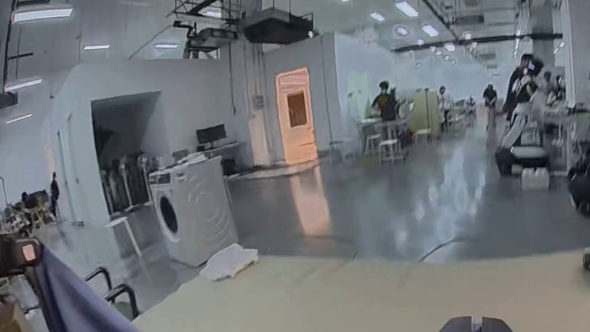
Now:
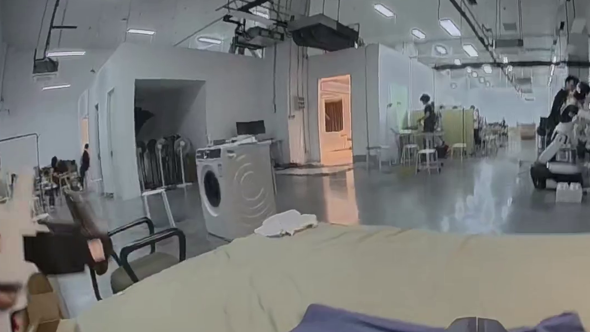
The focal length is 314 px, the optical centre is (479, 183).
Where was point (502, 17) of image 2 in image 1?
out of view
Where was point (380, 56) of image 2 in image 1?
[336, 45]
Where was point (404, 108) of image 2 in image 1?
[366, 96]
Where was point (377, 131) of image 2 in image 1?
[339, 123]
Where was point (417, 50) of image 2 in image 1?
[377, 33]
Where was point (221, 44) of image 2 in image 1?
[177, 48]
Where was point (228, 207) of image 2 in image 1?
[186, 232]
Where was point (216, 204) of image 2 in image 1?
[174, 229]
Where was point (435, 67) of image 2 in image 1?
[397, 49]
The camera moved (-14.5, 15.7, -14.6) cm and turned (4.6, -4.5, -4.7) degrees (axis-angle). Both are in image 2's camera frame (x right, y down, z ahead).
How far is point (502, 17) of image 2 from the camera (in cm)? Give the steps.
Same point in image 1: out of view, so can't triangulate
Estimated depth ≈ 752.7 cm
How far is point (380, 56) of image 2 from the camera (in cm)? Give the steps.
Same point in image 1: (336, 45)
Lens distortion: too large to triangulate
Estimated depth ≈ 676.0 cm
